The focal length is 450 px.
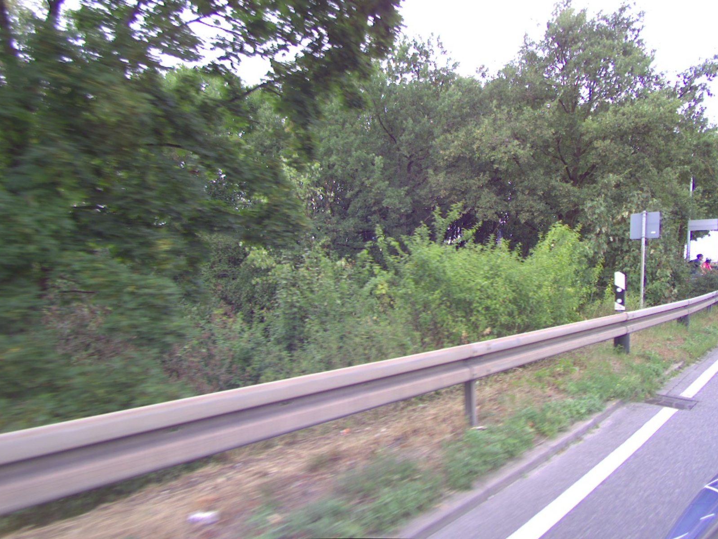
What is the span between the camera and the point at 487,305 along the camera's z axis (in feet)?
24.3

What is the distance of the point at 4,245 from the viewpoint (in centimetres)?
379

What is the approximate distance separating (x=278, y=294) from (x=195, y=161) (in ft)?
19.4

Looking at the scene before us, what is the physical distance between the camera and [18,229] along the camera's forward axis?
386 cm

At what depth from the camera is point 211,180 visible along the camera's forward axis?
5.15 metres

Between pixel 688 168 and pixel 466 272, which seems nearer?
pixel 466 272

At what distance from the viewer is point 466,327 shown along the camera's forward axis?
7.40 metres

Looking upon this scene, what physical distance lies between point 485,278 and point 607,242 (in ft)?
18.2

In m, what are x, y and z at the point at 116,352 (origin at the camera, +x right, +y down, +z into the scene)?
(-8.62, 2.83, 15.90)

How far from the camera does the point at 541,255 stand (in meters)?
9.04

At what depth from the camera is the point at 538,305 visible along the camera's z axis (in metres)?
8.52

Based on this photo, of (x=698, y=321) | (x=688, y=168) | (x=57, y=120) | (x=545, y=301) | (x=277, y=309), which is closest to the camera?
(x=57, y=120)

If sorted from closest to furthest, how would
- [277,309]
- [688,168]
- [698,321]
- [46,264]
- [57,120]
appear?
[57,120] → [46,264] → [698,321] → [277,309] → [688,168]

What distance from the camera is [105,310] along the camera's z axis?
57.3ft

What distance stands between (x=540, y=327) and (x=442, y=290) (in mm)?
3461

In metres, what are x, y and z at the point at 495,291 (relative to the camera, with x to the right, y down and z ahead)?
(2.37, 0.36, 7.74)

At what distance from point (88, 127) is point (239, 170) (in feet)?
5.90

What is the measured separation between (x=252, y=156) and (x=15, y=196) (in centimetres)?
281

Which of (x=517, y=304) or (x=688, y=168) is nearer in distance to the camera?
(x=517, y=304)

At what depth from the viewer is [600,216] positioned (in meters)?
11.8

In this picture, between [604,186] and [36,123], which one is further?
[604,186]

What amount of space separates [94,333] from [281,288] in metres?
9.35

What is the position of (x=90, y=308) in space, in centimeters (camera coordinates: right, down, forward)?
(-951, 134, 1585)
